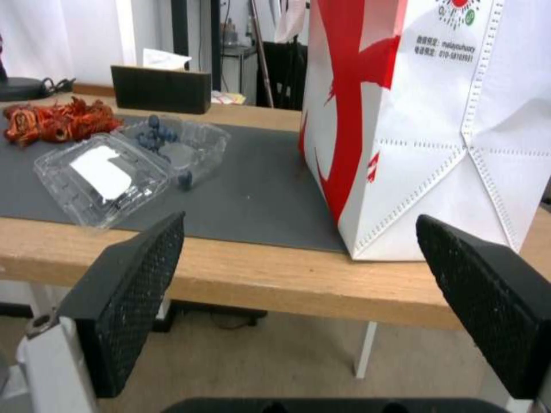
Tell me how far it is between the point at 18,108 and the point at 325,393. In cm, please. The distance is about 109.0 centimeters.
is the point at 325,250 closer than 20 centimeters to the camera no
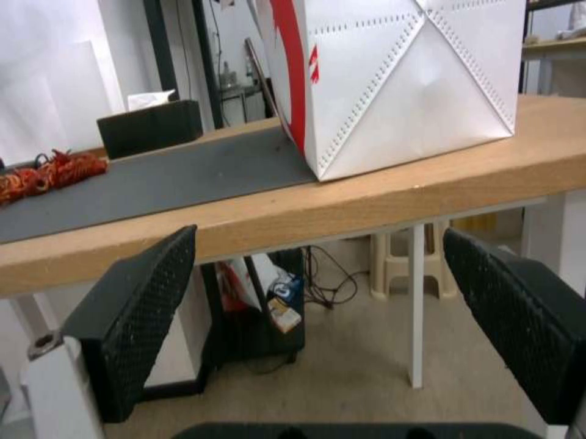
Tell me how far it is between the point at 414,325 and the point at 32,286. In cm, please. The distance is about 96.1 centimeters.
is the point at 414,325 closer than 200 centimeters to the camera yes
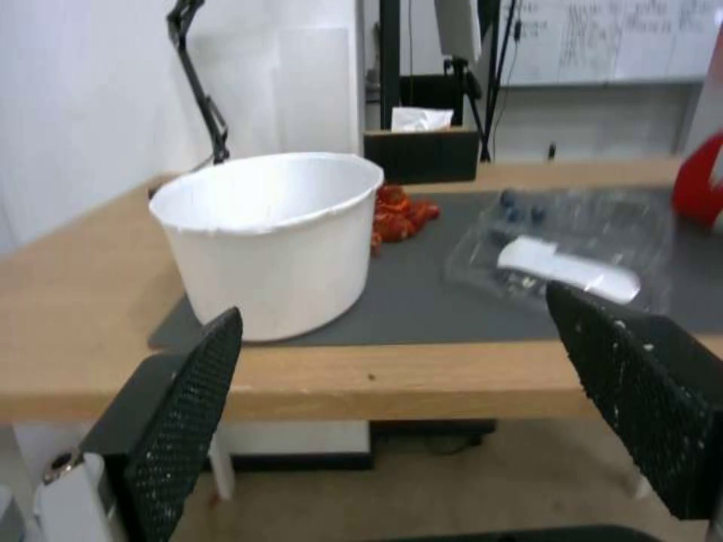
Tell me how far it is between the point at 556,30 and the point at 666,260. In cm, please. The distance is about 243.0 centimeters.
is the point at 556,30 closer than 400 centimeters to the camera yes
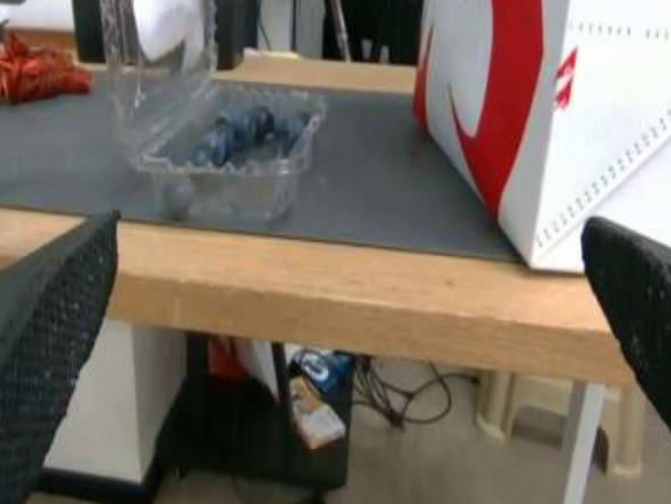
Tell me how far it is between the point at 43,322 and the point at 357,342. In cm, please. The distance is about 19.9 centimeters.
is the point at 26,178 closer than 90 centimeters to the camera yes
